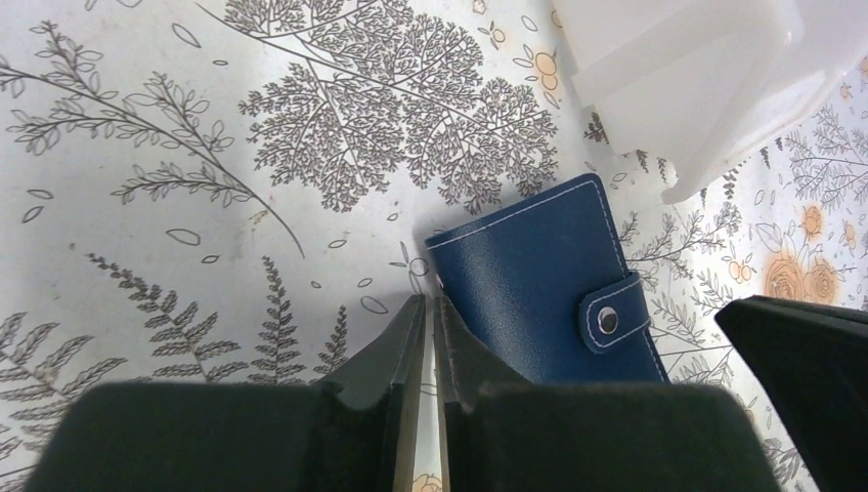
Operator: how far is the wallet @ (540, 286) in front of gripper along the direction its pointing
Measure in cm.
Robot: 0.7
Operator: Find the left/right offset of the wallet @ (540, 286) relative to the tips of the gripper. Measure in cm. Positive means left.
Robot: -3.9
